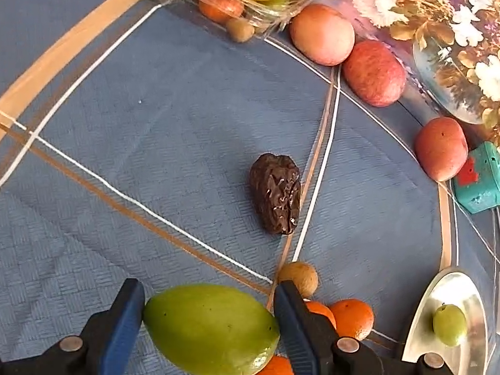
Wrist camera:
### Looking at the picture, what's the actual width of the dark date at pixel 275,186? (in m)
Looks like 0.034 meters.

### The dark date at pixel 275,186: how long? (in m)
Maybe 0.052 meters.

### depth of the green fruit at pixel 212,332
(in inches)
Estimated at 3.8 inches.

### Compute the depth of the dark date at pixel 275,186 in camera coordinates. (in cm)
The dark date at pixel 275,186 sits about 19.5 centimeters away.

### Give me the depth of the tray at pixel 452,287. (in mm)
That's 246 millimeters.

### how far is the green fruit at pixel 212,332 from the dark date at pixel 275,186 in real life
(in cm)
I get 12.1 centimeters.

